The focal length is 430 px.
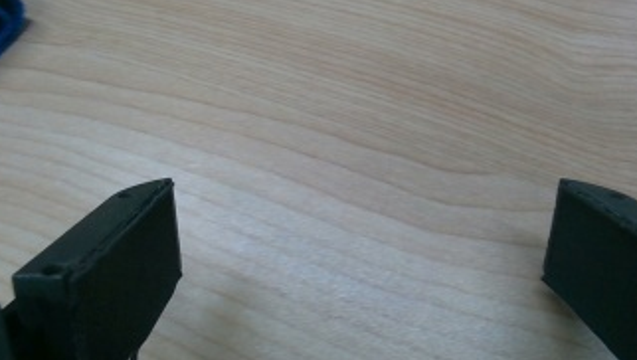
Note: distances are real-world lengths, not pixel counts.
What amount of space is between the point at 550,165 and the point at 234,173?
3.51 inches

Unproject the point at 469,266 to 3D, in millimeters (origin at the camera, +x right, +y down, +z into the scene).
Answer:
(37, 21, 106)

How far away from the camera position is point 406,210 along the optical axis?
115 millimetres

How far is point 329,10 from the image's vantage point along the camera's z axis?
6.17 inches

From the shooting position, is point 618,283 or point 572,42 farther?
point 572,42

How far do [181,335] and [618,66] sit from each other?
147 mm

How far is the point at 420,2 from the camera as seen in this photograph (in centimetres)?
15.3

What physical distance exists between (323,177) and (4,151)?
0.356 feet

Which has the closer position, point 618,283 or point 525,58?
point 618,283

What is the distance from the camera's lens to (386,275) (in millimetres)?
108

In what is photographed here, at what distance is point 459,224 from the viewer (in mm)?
111

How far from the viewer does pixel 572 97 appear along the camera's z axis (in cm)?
12.5

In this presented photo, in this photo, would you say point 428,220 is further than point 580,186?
Yes

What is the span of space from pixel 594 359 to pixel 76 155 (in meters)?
0.153

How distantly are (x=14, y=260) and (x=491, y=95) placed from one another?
148 millimetres

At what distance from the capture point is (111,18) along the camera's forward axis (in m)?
0.171

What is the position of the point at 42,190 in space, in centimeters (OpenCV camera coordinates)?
(-8.6, 0.3, 13.4)

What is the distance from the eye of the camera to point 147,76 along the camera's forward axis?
15.3 centimetres

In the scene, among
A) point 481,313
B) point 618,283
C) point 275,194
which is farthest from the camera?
point 275,194

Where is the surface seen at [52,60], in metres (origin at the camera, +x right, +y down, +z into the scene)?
(-0.101, -0.046, 0.163)

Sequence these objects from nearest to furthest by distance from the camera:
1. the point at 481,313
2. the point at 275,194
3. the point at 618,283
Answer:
1. the point at 618,283
2. the point at 481,313
3. the point at 275,194

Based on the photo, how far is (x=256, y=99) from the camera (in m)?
0.141
